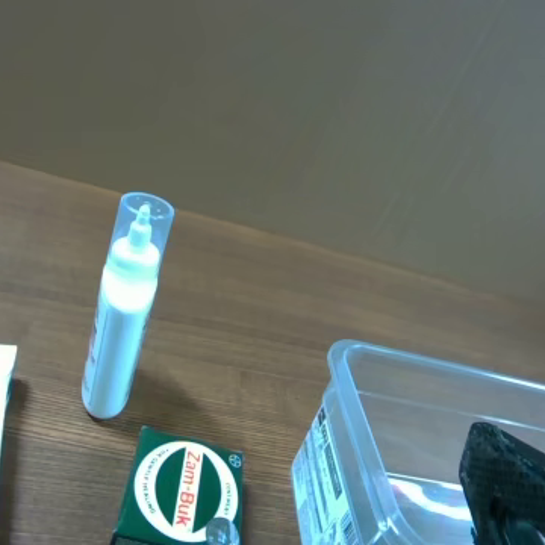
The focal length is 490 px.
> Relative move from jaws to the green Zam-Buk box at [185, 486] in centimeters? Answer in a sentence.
In the tool frame, the green Zam-Buk box is offset from the fingertips by 2.2 centimeters left, 13.8 centimeters down and 10.8 centimeters forward.
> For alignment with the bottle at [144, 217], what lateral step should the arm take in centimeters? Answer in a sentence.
The lateral shift required before the jaws line up with the bottle is 4.3 centimeters left.
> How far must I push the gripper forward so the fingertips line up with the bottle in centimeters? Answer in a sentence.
The bottle lies ahead of the gripper tips, along the gripper axis, by 17.1 centimeters.
